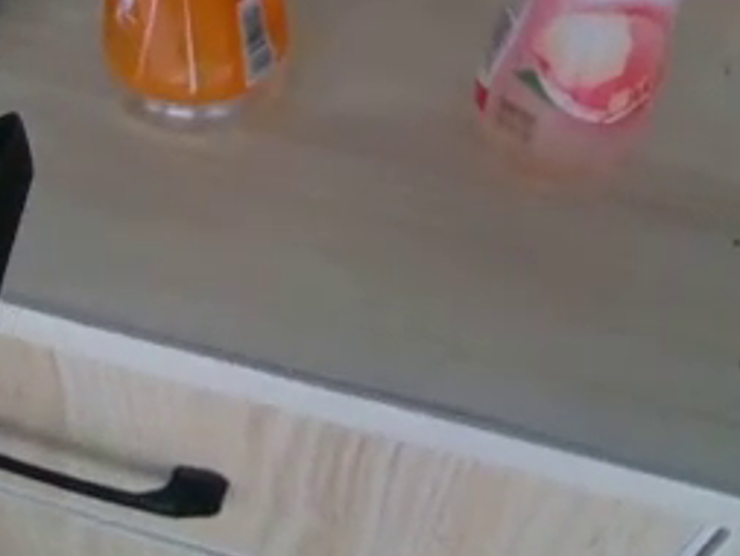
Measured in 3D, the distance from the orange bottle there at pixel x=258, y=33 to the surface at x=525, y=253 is 12.6 cm.
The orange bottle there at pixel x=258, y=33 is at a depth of 34.1 cm.
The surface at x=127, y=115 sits 38.1 cm from the camera.
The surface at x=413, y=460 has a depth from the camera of 33.2 cm.
